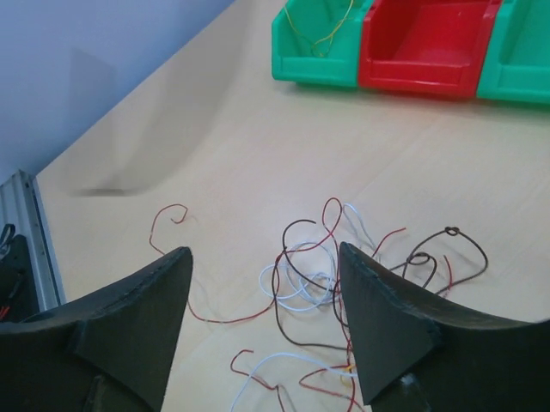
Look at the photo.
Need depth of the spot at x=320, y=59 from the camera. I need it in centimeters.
39.7 cm.
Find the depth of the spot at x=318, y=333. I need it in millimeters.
288 mm.
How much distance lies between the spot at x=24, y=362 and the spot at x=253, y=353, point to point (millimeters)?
271 mm.
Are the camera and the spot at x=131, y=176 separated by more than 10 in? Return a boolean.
True
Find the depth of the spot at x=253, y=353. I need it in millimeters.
301 mm.
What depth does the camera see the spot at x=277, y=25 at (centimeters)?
41.1 cm.
